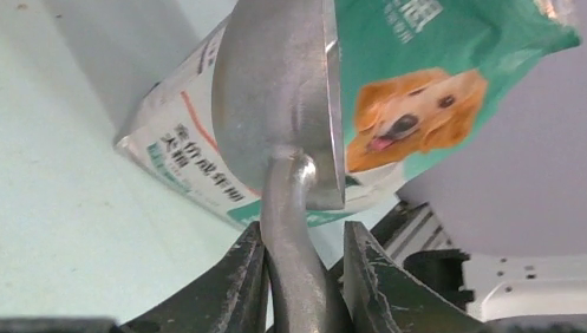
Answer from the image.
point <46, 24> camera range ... 20.0 in
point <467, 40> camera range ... 12.2 in
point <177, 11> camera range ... 25.8 in
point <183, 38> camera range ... 25.2 in
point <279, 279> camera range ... 4.5 in
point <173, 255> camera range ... 19.2 in
